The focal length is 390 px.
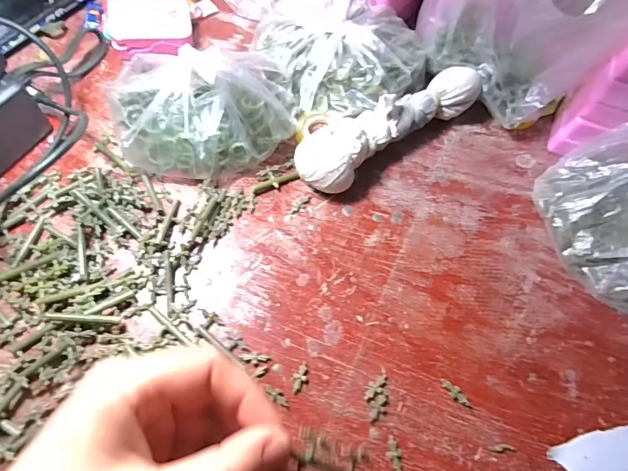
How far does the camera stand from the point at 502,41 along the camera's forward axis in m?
0.31

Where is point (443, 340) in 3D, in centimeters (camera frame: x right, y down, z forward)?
(8.7, 7.2, 27.2)

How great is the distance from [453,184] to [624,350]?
162 millimetres

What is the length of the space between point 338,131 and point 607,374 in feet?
0.80

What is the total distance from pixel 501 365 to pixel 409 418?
73mm

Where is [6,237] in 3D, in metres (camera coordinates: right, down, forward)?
(-0.233, 0.001, 0.279)

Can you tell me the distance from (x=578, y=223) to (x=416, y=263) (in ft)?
0.38

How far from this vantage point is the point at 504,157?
351 mm

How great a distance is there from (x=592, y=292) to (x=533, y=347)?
0.205 ft

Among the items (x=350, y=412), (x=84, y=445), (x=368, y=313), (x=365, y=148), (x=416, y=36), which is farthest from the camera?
(x=416, y=36)

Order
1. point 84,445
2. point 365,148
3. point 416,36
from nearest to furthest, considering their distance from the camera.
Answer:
1. point 84,445
2. point 365,148
3. point 416,36

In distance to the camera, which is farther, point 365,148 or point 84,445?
point 365,148

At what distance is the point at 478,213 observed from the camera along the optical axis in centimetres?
32.1

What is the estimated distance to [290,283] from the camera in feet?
0.93

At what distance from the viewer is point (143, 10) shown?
36.5cm

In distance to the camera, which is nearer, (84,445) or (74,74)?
(84,445)

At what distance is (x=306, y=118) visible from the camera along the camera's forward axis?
0.34 metres

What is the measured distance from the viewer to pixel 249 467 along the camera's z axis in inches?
5.75

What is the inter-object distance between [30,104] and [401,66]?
0.996ft

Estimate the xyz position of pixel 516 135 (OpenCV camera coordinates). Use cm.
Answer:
(17.3, -8.5, 36.3)

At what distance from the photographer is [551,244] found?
1.018 ft

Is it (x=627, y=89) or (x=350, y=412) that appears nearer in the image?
(x=350, y=412)

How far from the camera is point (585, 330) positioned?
0.29m
